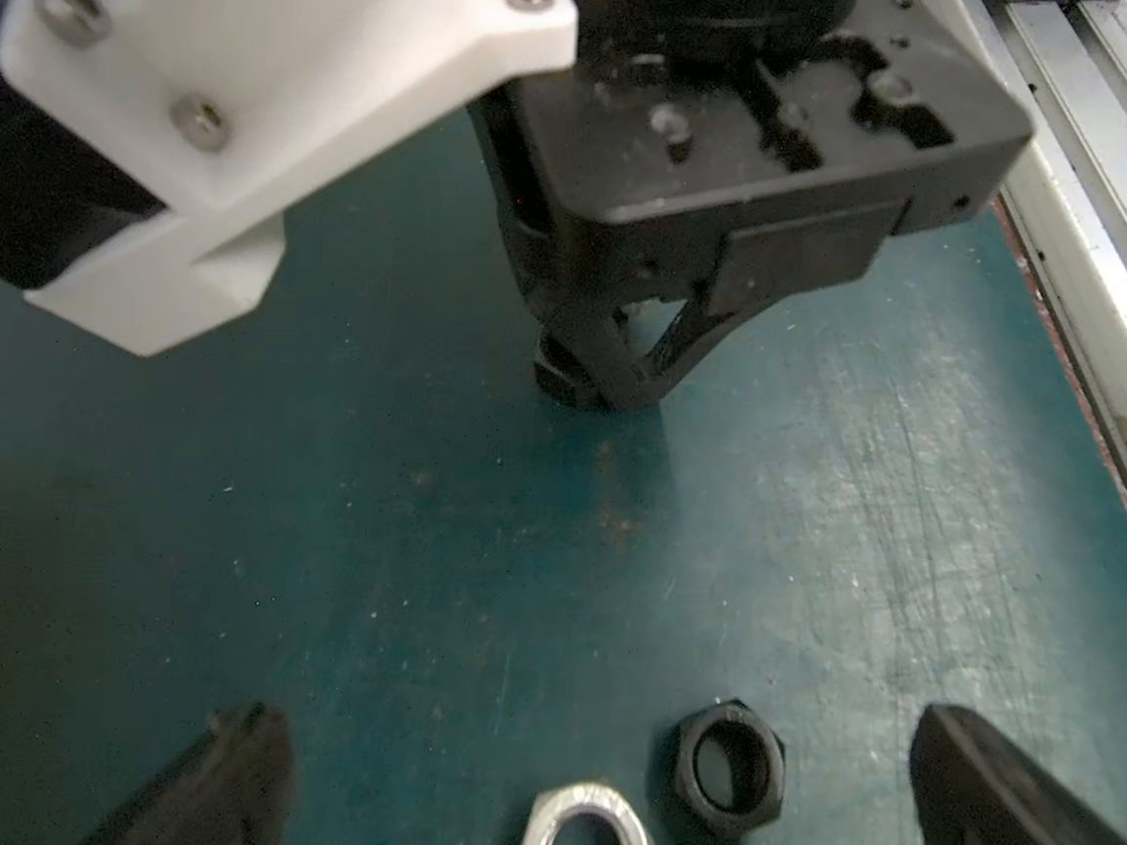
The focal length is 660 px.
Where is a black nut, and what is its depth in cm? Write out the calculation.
Location: (734, 725)
Edges: (677, 793), (782, 744)
Apparent span = √((782 − 677)² + (793 − 744)²) = 116 px
True span ≈ 2.2 cm
Distance from the camera = focal length × true span ÷ apparent span = 660 × 2.2 ÷ 116 = 12.5 cm
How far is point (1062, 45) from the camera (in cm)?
25.3
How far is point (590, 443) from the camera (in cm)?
17.3
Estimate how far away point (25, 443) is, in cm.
17.3
